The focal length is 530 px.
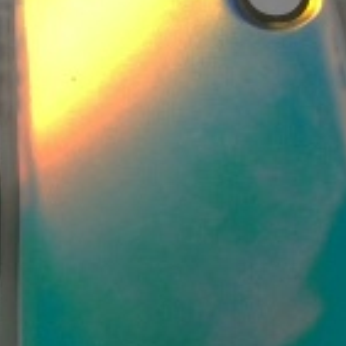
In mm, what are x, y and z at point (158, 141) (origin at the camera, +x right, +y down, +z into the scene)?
(-3, -5, 89)

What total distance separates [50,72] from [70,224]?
27 mm

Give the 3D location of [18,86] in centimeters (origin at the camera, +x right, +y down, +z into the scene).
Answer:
(-2.7, -1.5, 9.1)

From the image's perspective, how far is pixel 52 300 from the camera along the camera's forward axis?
0.264ft

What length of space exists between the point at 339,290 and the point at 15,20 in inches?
2.82

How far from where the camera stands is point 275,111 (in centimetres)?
9.1

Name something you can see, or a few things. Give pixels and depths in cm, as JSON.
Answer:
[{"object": "case", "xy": [194, 219], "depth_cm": 8.5}]

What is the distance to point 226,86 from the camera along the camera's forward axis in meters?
0.092

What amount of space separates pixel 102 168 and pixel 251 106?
0.090ft

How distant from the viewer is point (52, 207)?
0.278 feet

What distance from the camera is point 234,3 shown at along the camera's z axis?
0.321 feet

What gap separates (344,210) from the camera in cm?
8.6

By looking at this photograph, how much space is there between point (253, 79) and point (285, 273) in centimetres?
3.3

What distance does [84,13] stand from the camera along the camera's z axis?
9.6 centimetres

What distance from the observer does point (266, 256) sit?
3.30 inches
